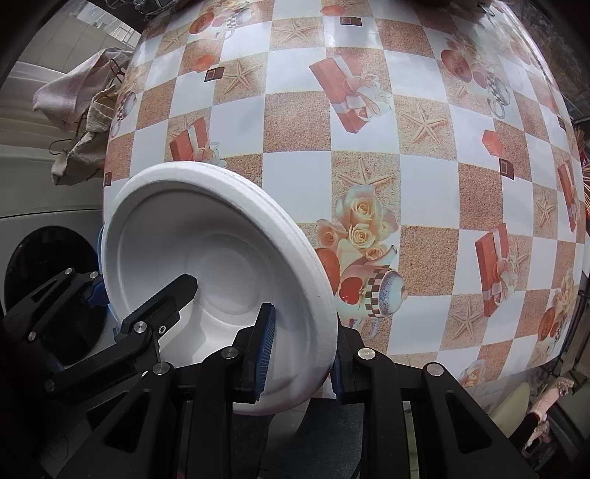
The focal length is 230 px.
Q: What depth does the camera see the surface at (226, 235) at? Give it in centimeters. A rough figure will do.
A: Somewhere near 12 centimeters.
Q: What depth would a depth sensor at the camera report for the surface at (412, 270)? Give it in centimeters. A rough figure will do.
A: Approximately 18 centimeters.
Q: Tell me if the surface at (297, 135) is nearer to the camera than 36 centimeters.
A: Yep
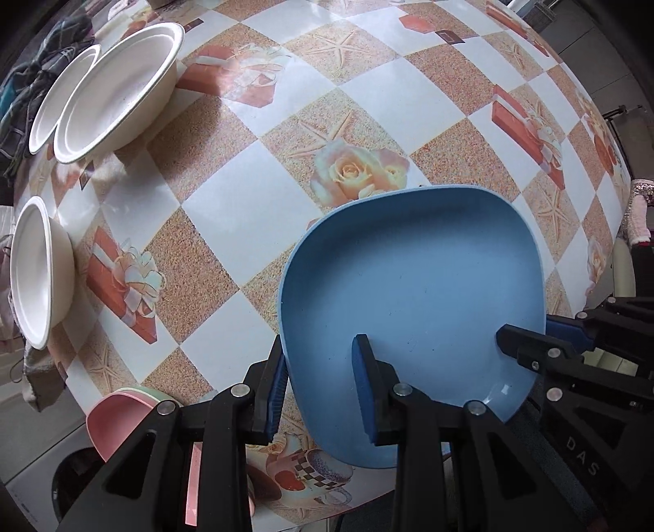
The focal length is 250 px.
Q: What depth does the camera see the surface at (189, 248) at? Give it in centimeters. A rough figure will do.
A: Somewhere near 13 centimeters.
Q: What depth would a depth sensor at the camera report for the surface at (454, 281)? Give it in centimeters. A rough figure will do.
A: Approximately 13 centimeters.
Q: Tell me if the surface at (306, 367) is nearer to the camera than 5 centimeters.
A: Nope
